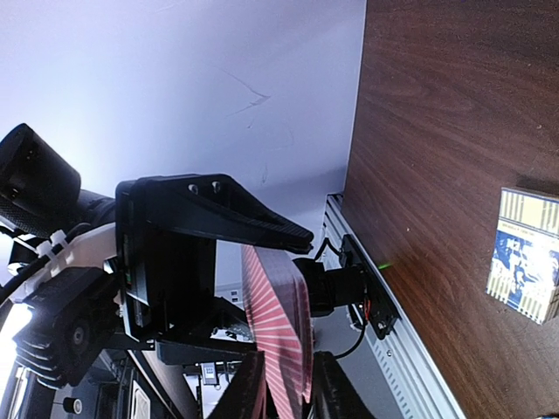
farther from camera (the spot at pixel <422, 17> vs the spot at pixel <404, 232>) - The spot at pixel <404, 232>.
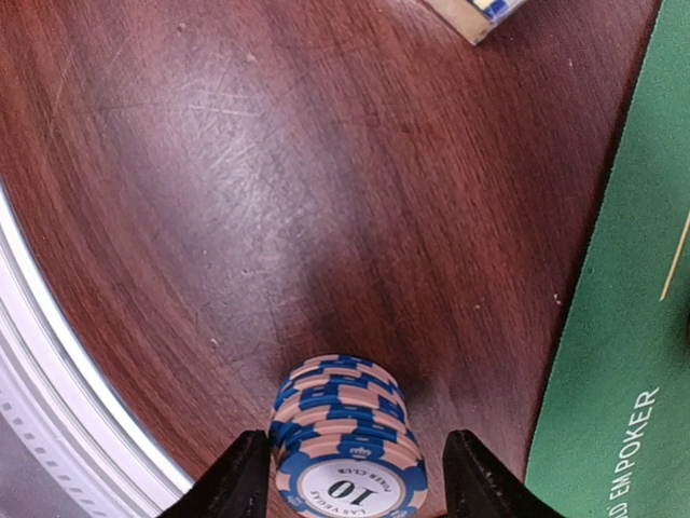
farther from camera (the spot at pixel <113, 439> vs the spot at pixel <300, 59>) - The spot at pixel <113, 439>.
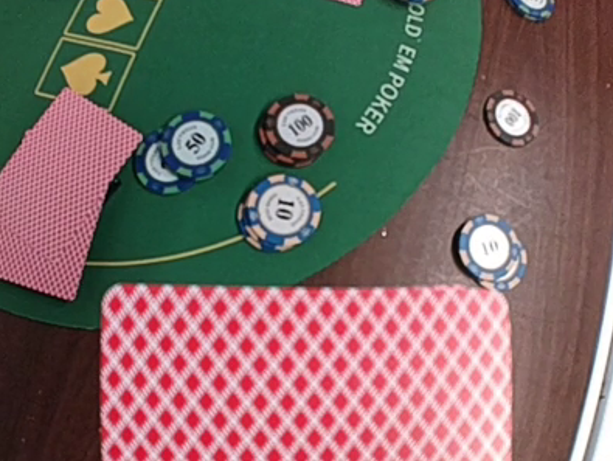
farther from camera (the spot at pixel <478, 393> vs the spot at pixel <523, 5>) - The spot at pixel <523, 5>.
